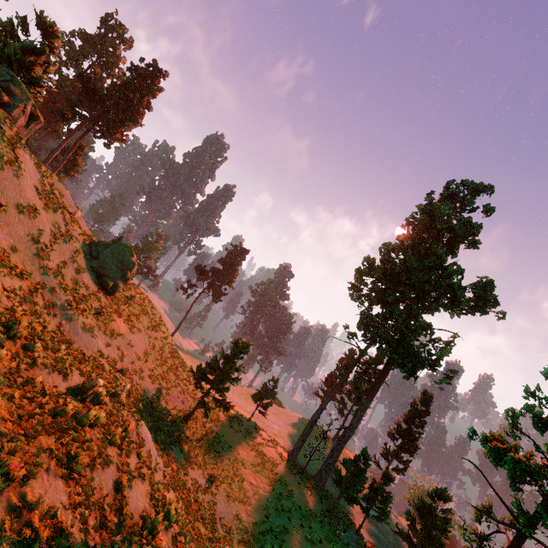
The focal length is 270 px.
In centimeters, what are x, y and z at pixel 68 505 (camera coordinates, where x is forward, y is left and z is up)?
(557, 419, -471)

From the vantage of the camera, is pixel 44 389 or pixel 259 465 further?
pixel 259 465

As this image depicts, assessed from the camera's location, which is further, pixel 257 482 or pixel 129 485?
pixel 257 482

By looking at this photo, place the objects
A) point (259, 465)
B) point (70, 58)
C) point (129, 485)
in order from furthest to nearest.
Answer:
1. point (70, 58)
2. point (259, 465)
3. point (129, 485)

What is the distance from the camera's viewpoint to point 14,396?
20.9ft

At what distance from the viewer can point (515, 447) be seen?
57.3ft

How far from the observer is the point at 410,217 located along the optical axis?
126ft

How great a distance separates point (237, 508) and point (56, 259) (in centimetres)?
2022

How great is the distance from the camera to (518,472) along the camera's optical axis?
50.4 ft

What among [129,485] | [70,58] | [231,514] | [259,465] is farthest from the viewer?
[70,58]

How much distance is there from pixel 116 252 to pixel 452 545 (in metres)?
92.5

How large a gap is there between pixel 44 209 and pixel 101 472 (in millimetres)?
14711

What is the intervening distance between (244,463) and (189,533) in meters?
11.9

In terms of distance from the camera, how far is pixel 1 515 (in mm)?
4398

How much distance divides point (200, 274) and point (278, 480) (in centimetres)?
3987

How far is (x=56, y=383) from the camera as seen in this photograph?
28.2ft

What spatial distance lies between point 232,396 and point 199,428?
2442 centimetres

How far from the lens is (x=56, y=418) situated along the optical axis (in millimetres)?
7055

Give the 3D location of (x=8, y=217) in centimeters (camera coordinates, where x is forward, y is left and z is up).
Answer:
(1241, 1204, 254)

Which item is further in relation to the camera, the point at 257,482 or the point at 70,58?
the point at 70,58

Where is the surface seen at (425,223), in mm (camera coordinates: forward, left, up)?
(34562, -19171, 6318)

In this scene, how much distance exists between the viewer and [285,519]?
67.1ft

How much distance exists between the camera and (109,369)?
15.5 meters
